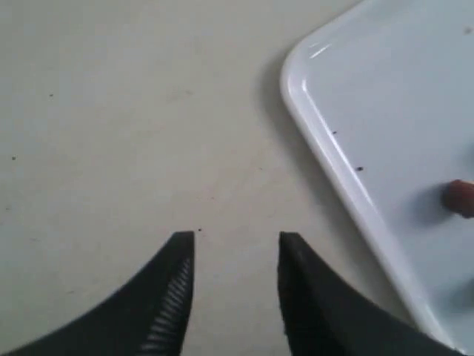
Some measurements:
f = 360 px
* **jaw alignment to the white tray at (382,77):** right 3.9 inches and up 1.5 inches
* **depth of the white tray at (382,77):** 9.9 inches
